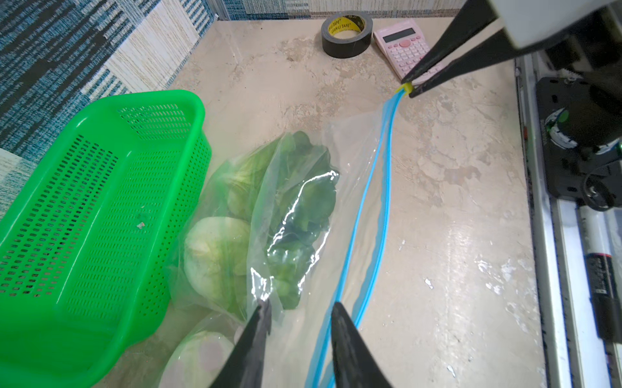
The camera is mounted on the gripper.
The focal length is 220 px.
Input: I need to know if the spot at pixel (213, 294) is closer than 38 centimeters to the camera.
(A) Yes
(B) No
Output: A
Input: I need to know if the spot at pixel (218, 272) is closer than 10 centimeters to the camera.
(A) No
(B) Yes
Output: A
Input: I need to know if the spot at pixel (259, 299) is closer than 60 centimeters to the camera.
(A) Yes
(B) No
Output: A
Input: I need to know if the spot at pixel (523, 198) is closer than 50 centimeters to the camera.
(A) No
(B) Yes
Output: B
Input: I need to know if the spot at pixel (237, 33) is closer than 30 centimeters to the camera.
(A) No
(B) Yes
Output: A
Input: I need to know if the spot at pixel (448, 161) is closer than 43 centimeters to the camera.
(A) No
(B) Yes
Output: B
